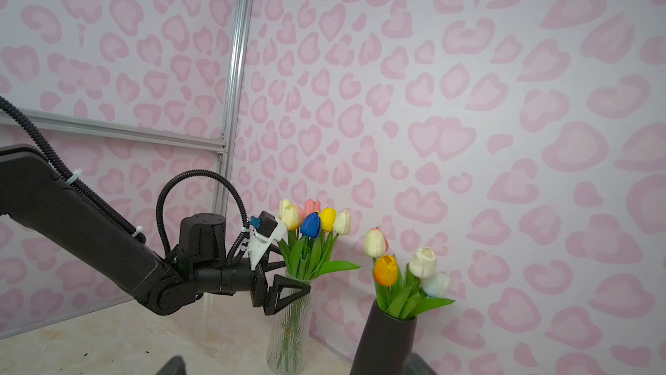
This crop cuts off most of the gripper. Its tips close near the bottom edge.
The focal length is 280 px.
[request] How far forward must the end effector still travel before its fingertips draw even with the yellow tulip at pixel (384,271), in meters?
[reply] about 0.247 m
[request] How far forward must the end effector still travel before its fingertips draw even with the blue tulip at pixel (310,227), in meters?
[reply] about 0.385 m
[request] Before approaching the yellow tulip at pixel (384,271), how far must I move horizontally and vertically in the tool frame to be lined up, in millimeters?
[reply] right by 131 mm, then down by 155 mm
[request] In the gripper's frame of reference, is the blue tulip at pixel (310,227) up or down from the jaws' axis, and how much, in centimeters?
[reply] down by 16.6 cm
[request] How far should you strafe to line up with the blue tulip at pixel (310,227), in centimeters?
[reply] right by 3.7 cm
